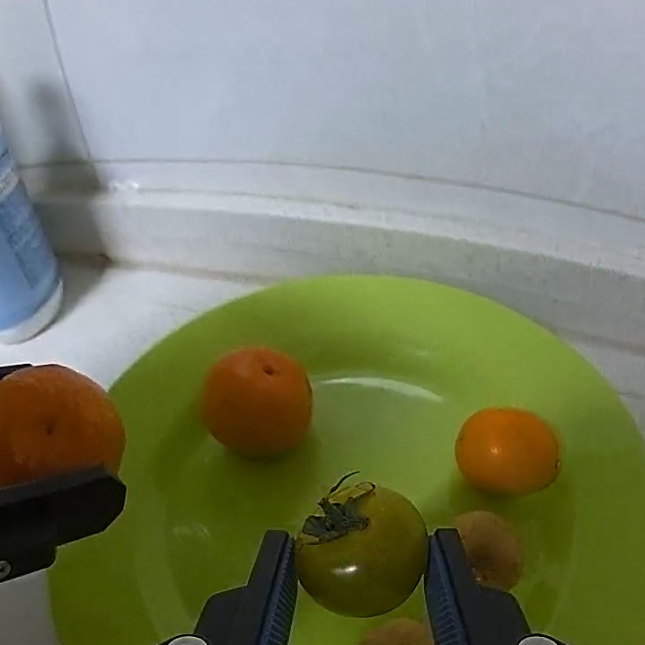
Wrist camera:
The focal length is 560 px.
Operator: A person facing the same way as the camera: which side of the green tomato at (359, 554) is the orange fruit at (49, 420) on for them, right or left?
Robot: left
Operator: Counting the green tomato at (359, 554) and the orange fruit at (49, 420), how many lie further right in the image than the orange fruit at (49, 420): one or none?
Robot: one
